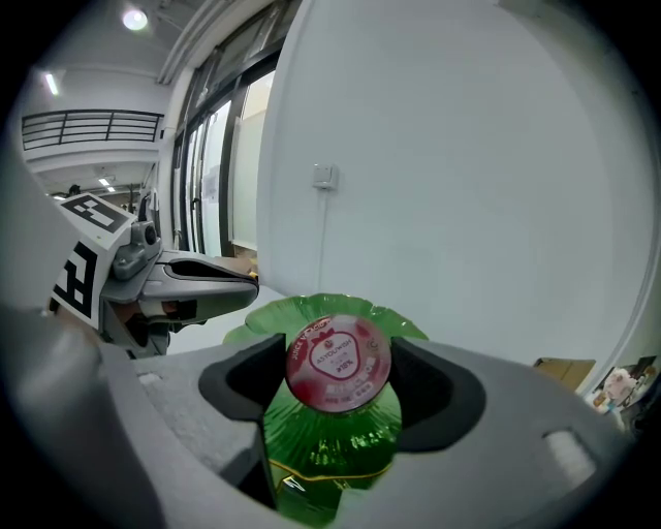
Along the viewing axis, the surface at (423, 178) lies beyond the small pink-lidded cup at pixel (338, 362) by 33 centimetres.
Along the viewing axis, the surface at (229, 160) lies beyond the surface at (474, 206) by 84 centimetres.
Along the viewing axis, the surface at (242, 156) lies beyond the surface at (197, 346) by 82 centimetres.
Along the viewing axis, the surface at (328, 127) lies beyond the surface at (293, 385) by 41 centimetres.
